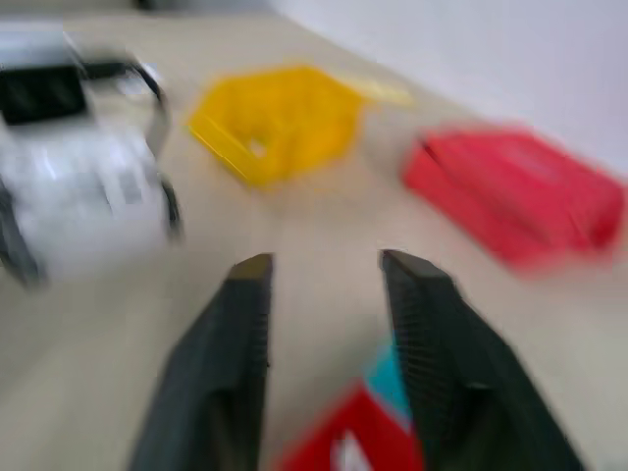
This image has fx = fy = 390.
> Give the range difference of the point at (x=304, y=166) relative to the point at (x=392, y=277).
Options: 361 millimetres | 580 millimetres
361 millimetres
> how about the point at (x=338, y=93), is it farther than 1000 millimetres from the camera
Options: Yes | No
No
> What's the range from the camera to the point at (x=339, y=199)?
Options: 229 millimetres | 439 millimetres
439 millimetres
